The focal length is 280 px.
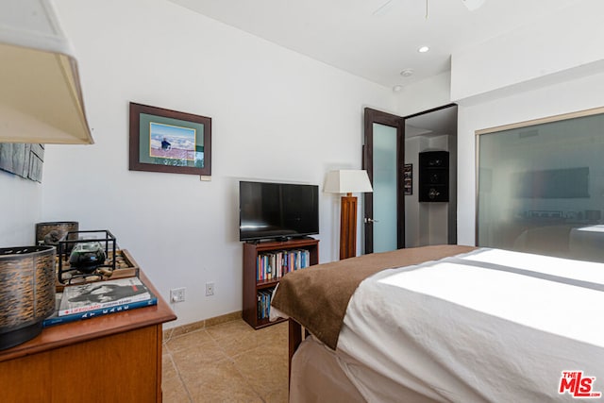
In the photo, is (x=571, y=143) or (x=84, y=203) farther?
(x=571, y=143)

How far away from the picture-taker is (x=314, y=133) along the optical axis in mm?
3312

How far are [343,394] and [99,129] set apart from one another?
233cm

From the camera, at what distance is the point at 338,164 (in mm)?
3533

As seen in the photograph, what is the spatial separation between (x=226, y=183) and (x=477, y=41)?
294cm

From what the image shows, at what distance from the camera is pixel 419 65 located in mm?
3436

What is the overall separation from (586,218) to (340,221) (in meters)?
2.29

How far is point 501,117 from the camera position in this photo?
3.01 m

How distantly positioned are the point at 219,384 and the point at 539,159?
3.42 meters

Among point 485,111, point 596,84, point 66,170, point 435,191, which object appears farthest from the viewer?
point 435,191

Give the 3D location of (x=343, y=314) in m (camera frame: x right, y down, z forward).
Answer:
(0.17, 0.46, 1.15)

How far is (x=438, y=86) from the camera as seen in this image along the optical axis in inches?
143

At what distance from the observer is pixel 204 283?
2553mm

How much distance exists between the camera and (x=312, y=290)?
1325 mm

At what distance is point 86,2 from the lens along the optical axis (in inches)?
81.0

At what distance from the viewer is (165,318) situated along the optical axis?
793 millimetres

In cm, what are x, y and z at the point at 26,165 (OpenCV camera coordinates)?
(-128, -17, 131)

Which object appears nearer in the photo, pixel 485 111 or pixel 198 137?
pixel 198 137

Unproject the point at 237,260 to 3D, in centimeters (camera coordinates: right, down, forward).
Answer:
(-63, 57, 275)

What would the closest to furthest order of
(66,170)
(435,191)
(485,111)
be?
(66,170) → (485,111) → (435,191)

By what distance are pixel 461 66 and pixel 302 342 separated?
3238 mm

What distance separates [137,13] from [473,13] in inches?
112

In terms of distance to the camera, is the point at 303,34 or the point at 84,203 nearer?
the point at 84,203
